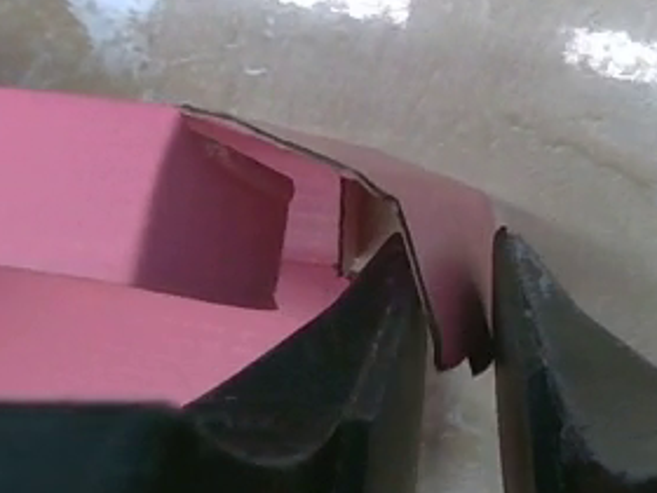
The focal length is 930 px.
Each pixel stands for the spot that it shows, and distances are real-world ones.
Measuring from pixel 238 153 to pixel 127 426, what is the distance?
0.326 feet

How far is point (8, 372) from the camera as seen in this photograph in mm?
222

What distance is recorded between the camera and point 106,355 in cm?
21.4

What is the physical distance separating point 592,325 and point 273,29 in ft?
0.389

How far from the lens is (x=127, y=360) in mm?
212

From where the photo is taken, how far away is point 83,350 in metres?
0.216

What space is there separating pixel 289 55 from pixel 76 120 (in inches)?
3.16

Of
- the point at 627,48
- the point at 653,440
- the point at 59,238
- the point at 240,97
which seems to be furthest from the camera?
the point at 240,97

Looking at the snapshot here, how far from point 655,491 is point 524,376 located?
0.049 metres

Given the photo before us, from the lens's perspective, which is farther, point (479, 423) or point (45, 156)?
point (479, 423)

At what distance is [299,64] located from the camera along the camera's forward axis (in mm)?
196

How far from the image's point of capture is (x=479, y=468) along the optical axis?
0.190m

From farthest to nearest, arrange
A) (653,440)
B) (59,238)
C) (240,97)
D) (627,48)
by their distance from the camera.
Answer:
(240,97) → (627,48) → (59,238) → (653,440)

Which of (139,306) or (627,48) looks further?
(139,306)

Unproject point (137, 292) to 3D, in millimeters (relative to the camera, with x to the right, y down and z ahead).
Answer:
(-41, 9, 211)

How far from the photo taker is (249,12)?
19.8 centimetres

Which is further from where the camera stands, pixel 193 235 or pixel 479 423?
pixel 479 423

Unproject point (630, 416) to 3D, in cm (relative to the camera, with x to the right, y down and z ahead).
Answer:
(2.4, 1.4, 7.4)

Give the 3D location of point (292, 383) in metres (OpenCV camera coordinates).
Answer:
(-0.003, 0.012, 0.088)

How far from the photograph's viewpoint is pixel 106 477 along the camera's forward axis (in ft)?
0.115

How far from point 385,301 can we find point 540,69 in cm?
8.8

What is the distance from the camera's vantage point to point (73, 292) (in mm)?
216

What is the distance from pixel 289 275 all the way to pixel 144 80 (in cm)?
5.5
